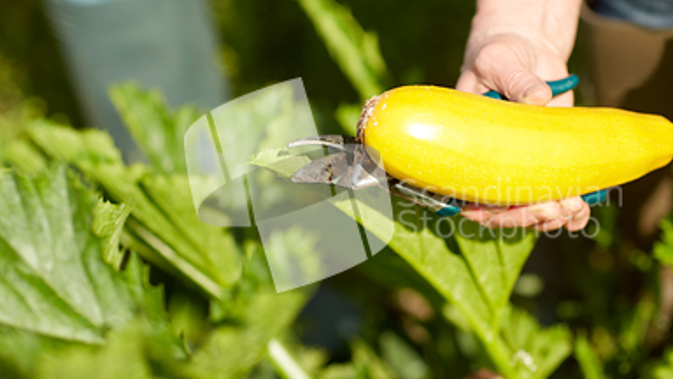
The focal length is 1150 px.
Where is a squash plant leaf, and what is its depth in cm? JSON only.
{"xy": [440, 251], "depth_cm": 74.2}
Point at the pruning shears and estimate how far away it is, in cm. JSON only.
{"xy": [372, 171], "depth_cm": 70.1}
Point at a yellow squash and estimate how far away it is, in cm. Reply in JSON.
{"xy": [510, 146], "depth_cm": 68.0}
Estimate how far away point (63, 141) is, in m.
0.80
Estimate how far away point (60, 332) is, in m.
0.63
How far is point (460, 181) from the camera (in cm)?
69.1
